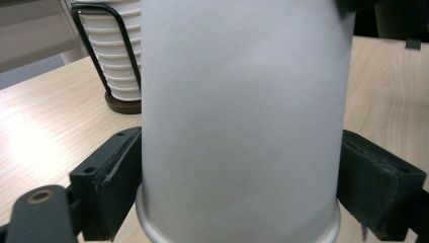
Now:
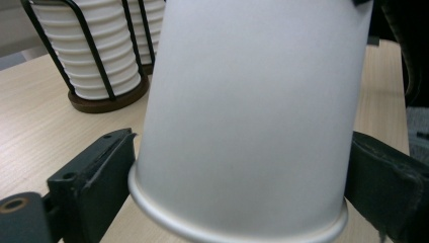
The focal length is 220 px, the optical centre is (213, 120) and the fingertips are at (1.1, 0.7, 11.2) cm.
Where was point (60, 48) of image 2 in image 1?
[101, 53]
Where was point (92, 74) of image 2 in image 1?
[128, 77]
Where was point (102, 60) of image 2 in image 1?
[138, 64]
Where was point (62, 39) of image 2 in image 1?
[103, 45]
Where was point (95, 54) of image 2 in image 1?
[132, 58]
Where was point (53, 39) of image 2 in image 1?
[95, 45]
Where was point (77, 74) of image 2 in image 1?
[114, 77]
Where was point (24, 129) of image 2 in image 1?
[67, 126]
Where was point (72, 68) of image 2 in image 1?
[110, 71]
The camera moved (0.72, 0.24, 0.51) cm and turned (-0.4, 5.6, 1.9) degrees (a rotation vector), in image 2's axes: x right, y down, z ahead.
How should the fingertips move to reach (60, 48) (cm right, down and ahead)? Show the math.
In image 1: (101, 53)
Lens distortion: small
Without the rotation = (101, 53) rotated by (0.4, -5.6, -1.9) degrees = (70, 52)
Shift in x = 70 − 60 = 10 px
Pixels from centre = 70 − 213 = -143 px
Depth = (focal length × move right − pixels from centre × move ahead) / shift = (220 × 0.72 − (-143) × 0.51) / 10 = (158.4 − (-72.93)) / 10 = 231.33 / 10 = 23.1 cm
Right of the camera ≈ -16.3 cm
Down from the camera ≈ -7.7 cm
Offset = (right, down, depth) − fingertips = (-16.3, -7.7, 23.1) − (1.1, 0.7, 11.2) = (-17.4, -8.4, 11.9) cm
Is that point where the fingertips would close? no
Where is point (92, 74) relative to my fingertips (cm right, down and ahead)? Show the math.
In image 1: (128, 77)
Lens distortion: small
Without the rotation = (128, 77) rotated by (0.4, -5.6, -1.9) degrees = (101, 77)
Shift in x = 101 − 92 = 9 px, too small to triangulate
Estimated depth ≈ 23.7 cm
Right of the camera ≈ -13.1 cm
Down from the camera ≈ -5.1 cm
Offset = (right, down, depth) − fingertips = (-13.1, -5.1, 23.7) − (1.1, 0.7, 11.2) = (-14.2, -5.8, 12.5) cm
Is that point where the fingertips would close? no
